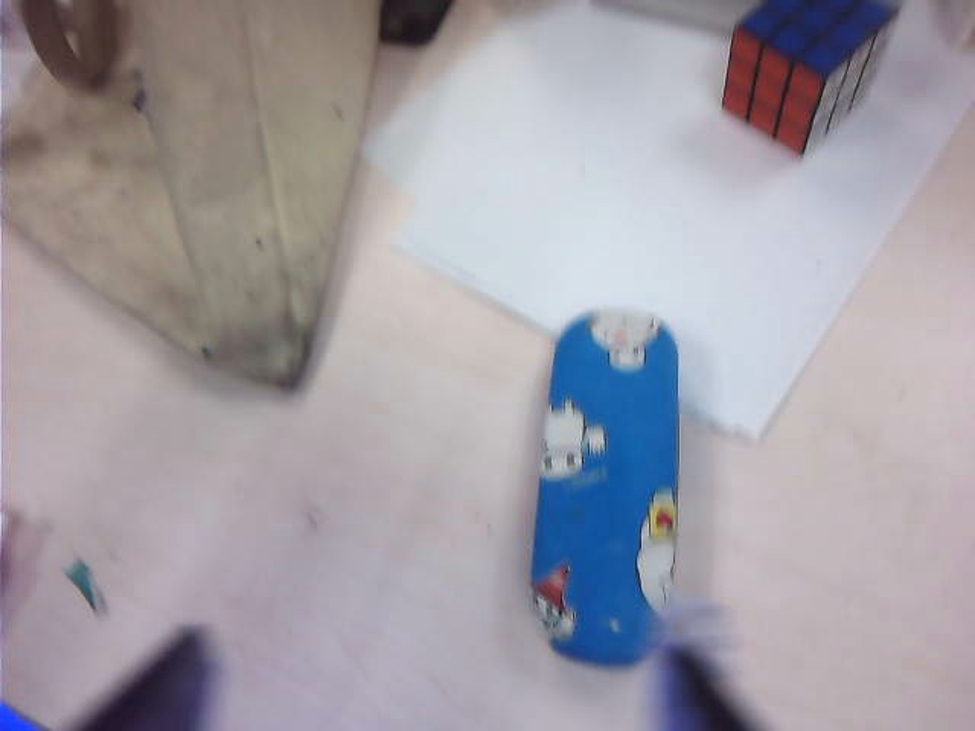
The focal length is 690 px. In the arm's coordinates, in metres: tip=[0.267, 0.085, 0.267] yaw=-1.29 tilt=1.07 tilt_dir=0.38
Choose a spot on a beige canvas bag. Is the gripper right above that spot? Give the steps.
Beige canvas bag: pixel (177, 168)
Where the gripper would land: (583, 717)
Offset right in the image: about -0.194 m
Offset up in the image: about 0.254 m
Image right, in the arm's axes = (cos(yaw), sin(yaw)) = (cos(-1.29), sin(-1.29)) = (0.277, -0.961)
Image up, in the arm's axes = (-sin(yaw), cos(yaw)) = (0.961, 0.277)
Move = offset right * image right + offset up * image up = -0.194 * (0.277, -0.961) + 0.254 * (0.961, 0.277) = (0.190, 0.257) m
Target = tip + move = (0.267, 0.085) + (0.190, 0.257) = (0.457, 0.342) m
Length of the move = sqrt(0.190^2 + 0.257^2) = 0.320 m
Lined up (within 0.02 m)? 0.320 >= 0.02, so no
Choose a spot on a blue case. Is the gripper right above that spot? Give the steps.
Blue case: pixel (607, 486)
Where the gripper would land: (583, 717)
Offset right in the image: about 0.018 m
Offset up in the image: about 0.087 m
Image right, in the arm's axes = (cos(yaw), sin(yaw)) = (cos(-1.29), sin(-1.29)) = (0.277, -0.961)
Image up, in the arm's axes = (-sin(yaw), cos(yaw)) = (0.961, 0.277)
Move = offset right * image right + offset up * image up = 0.018 * (0.277, -0.961) + 0.087 * (0.961, 0.277) = (0.089, 0.007) m
Target = tip + move = (0.267, 0.085) + (0.089, 0.007) = (0.356, 0.092) m
Length of the move = sqrt(0.089^2 + 0.007^2) = 0.089 m
Lined up (within 0.02 m)? 0.089 >= 0.02, so no
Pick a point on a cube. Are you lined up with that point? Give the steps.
Cube: pixel (803, 57)
Where the gripper would land: (583, 717)
Offset right in the image: about 0.129 m
Offset up in the image: about 0.291 m
Image right, in the arm's axes = (cos(yaw), sin(yaw)) = (cos(-1.29), sin(-1.29)) = (0.277, -0.961)
Image up, in the arm's axes = (-sin(yaw), cos(yaw)) = (0.961, 0.277)
Move = offset right * image right + offset up * image up = 0.129 * (0.277, -0.961) + 0.291 * (0.961, 0.277) = (0.315, -0.043) m
Target = tip + move = (0.267, 0.085) + (0.315, -0.043) = (0.582, 0.042) m
Length of the move = sqrt(0.315^2 + (-0.043)^2) = 0.318 m
Lined up (within 0.02 m)? 0.318 >= 0.02, so no
